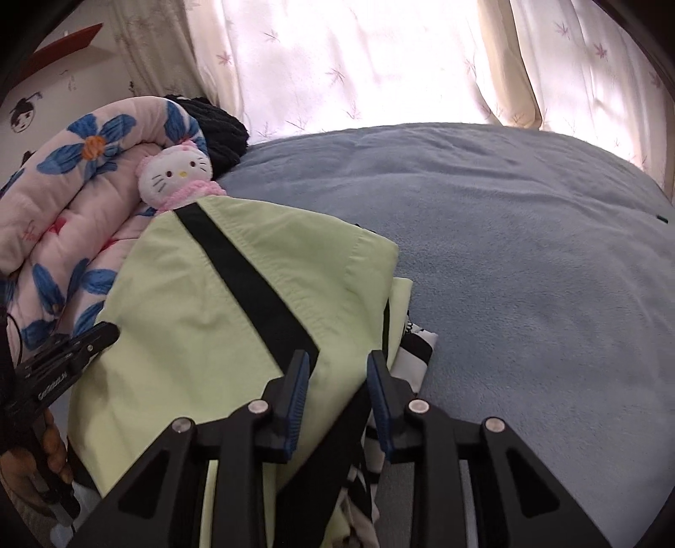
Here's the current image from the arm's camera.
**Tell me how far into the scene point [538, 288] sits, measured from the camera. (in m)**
0.20

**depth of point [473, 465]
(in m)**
0.06

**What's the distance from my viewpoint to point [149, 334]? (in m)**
0.16

